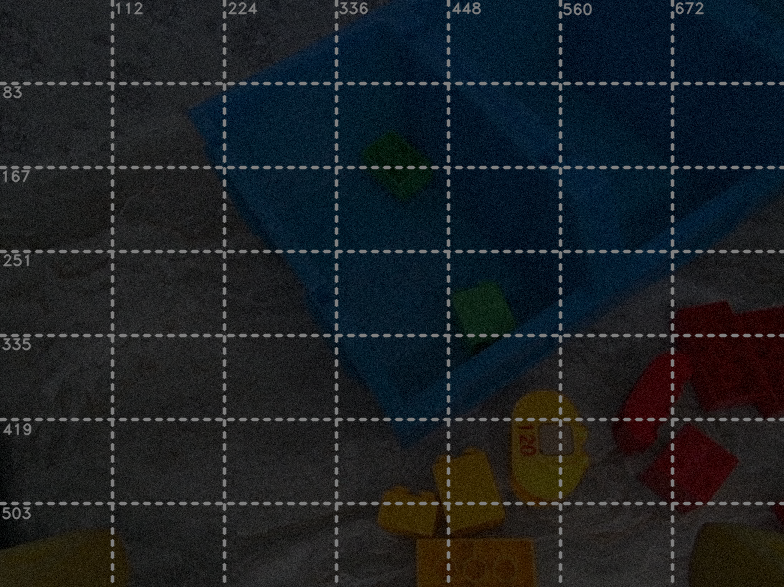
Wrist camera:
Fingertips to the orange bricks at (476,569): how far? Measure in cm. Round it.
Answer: about 24cm
